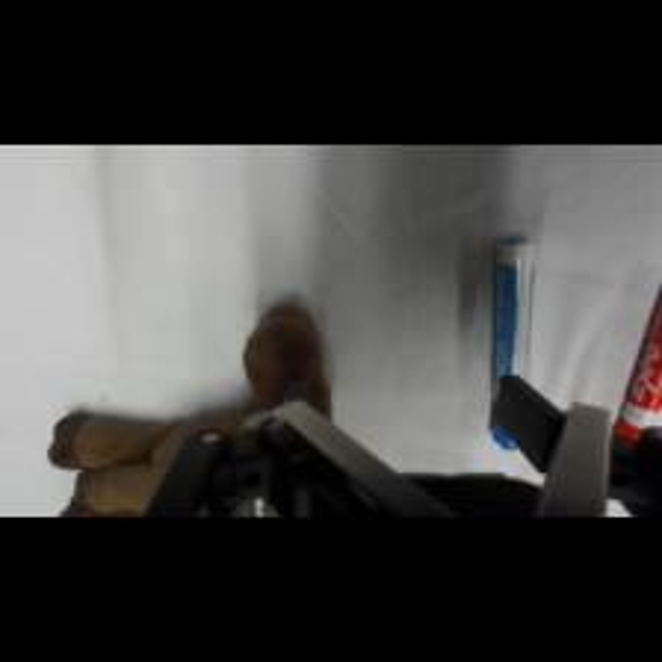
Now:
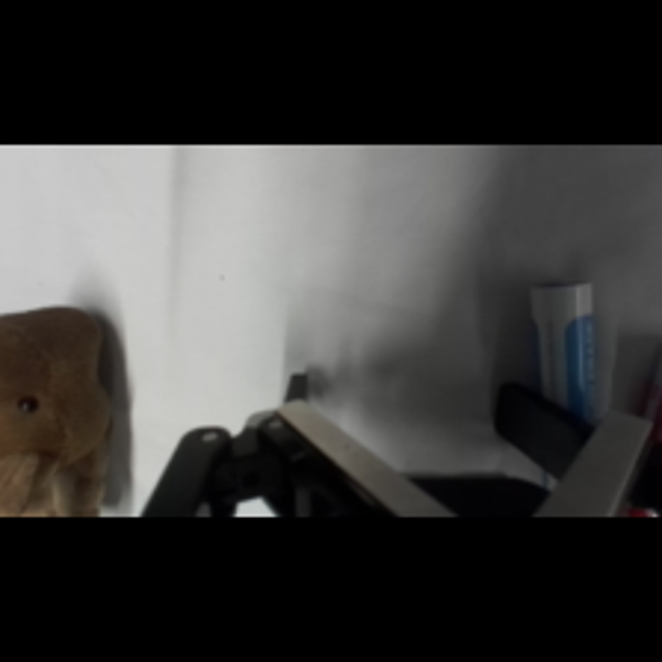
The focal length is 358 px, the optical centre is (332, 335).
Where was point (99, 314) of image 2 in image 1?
[295, 305]
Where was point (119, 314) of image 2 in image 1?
[317, 302]
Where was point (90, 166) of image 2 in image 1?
[285, 173]
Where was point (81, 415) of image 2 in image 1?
[326, 388]
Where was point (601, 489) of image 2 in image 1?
on the gripper
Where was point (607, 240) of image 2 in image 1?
out of view
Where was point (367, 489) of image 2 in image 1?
on the gripper
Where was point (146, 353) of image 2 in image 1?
[344, 332]
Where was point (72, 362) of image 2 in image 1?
[317, 345]
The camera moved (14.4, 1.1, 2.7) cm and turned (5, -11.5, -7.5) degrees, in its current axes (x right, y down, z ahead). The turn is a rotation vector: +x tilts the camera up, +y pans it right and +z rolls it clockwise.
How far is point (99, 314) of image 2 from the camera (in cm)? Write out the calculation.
In image 1: (295, 305)
Lens distortion: small
Corrected for the turn = (295, 305) rotated by (-5, 11.5, 7.5) degrees = (369, 336)
Parallax in x = 369 - 99 = 270 px
Pixels from centre = 369 - 332 = 37 px
Depth = (focal length · move right - pixels from centre · move ahead) / parallax = (358 · 14.4 - 37 · 2.7) / 270 = (5155.2 - 99.9) / 270 = 5055.3 / 270 = 18.7 cm
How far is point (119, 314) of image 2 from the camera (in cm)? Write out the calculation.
In image 1: (317, 302)
Lens distortion: small
Corrected for the turn = (317, 302) rotated by (-5, 11.5, 7.5) degrees = (392, 336)
Parallax in x = 392 - 119 = 273 px
Pixels from centre = 392 - 332 = 60 px
Depth = (focal length · move right - pixels from centre · move ahead) / parallax = (358 · 14.4 - 60 · 2.7) / 273 = (5155.2 - 162) / 273 = 4993.2 / 273 = 18.3 cm
